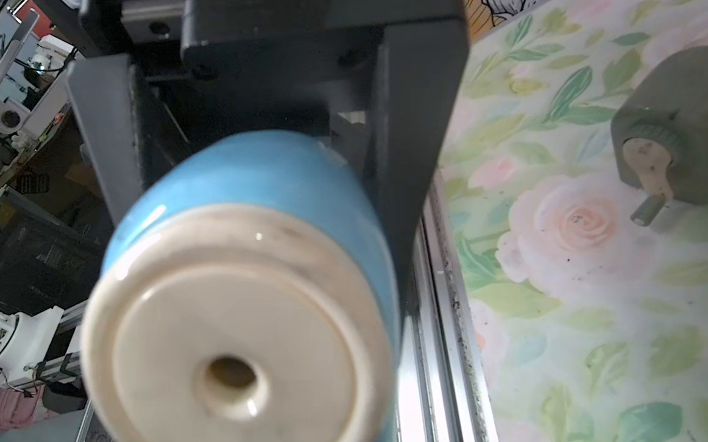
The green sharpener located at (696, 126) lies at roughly 0.306 metres from the camera.
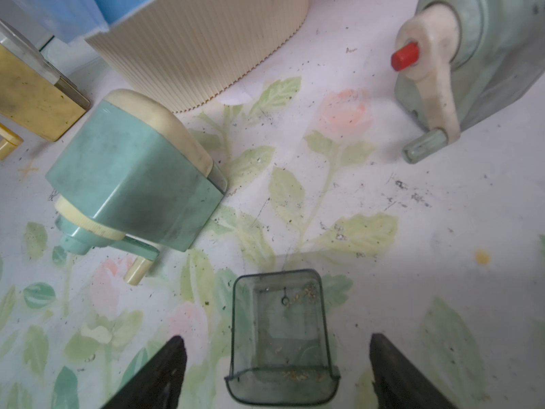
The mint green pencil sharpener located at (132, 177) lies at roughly 0.112 metres from the camera.
